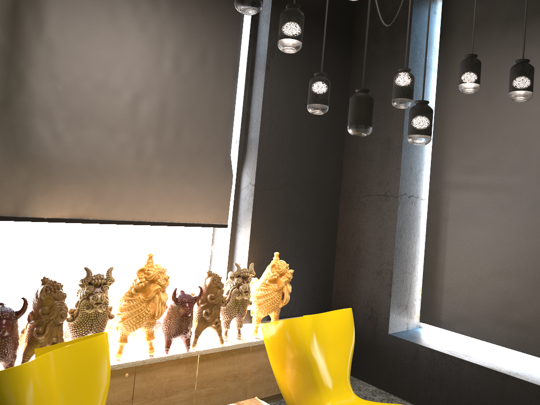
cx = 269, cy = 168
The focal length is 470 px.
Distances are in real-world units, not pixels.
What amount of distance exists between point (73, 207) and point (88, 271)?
0.72 meters

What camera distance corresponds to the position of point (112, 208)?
3413 millimetres

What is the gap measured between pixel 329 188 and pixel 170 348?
216 centimetres

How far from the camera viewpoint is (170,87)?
146 inches

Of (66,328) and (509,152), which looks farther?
(509,152)

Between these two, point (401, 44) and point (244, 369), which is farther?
point (401, 44)

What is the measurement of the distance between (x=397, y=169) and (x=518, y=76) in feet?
5.62

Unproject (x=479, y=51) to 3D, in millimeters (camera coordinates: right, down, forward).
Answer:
(1884, -1050, 4193)

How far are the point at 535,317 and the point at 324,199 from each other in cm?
198

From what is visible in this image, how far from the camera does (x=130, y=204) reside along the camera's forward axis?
350 centimetres

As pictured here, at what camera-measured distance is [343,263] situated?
4574 mm

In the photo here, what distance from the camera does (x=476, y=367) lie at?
349cm

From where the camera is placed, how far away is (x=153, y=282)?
9.48 feet

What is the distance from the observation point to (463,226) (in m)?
4.13

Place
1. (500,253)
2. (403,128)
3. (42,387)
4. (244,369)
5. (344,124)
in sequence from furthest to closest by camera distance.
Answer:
(344,124), (403,128), (500,253), (244,369), (42,387)

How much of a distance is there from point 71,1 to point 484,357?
160 inches

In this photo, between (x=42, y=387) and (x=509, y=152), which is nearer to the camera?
(x=42, y=387)

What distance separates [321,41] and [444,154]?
1.57 m

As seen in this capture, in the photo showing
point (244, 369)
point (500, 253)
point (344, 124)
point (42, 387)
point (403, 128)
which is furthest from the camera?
point (344, 124)

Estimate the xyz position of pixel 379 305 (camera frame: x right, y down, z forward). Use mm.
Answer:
(990, 1228, 4201)

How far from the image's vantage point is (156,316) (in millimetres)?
2896

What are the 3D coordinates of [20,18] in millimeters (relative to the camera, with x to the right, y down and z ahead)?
(-1603, -966, 2994)

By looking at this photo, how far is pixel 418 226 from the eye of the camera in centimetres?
439
